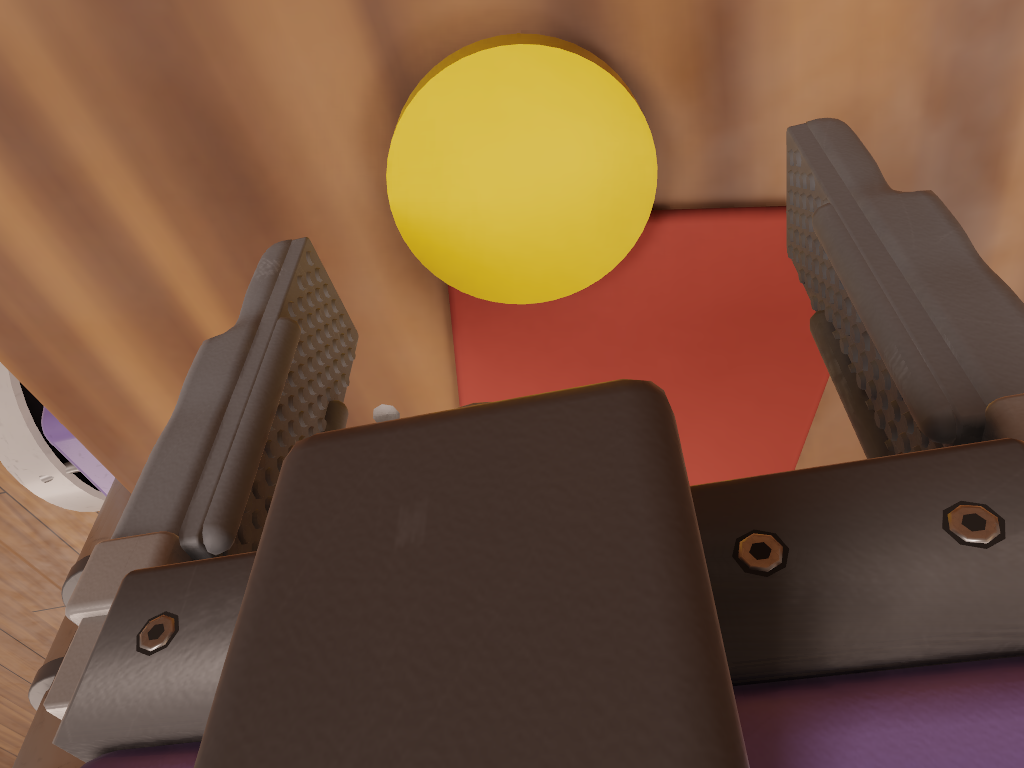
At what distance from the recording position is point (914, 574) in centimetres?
6.2

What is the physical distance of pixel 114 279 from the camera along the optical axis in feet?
0.641

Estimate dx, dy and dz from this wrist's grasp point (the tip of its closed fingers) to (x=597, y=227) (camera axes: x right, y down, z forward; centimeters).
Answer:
(1.2, -0.7, 1.7)

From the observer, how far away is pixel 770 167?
0.178 metres

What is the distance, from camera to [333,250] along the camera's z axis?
0.191m

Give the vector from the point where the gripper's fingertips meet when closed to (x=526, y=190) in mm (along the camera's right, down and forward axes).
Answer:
(-4, -14, 12)

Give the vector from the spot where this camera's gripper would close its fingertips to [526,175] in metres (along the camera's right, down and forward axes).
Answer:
(-0.004, -0.016, 0.009)

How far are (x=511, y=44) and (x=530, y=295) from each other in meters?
0.058

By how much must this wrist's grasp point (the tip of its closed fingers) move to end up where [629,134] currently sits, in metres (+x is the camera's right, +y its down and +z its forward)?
(0.017, -0.024, 0.004)

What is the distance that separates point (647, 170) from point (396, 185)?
55 millimetres

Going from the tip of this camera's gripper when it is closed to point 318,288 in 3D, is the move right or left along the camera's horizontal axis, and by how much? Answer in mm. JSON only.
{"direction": "left", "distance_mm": 47}

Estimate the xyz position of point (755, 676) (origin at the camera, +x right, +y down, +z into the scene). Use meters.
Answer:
(0.020, 0.024, 0.061)

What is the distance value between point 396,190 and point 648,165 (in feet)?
0.183

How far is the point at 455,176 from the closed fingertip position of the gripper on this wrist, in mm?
27

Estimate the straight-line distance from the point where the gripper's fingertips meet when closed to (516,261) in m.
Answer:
0.023

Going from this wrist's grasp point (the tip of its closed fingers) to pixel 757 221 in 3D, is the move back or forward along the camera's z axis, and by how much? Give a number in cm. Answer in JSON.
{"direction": "forward", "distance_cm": 2.7}

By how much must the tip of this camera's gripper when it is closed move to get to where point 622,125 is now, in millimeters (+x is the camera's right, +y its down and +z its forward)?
(16, -25, 3)

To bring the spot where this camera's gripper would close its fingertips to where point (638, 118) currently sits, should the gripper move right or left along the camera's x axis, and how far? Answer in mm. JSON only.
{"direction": "right", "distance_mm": 19}

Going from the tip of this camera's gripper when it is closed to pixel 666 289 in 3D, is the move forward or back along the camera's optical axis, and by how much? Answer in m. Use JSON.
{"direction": "forward", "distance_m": 0.040}

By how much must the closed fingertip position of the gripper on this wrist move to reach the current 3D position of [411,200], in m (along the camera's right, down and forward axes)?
(-0.030, -0.012, 0.012)
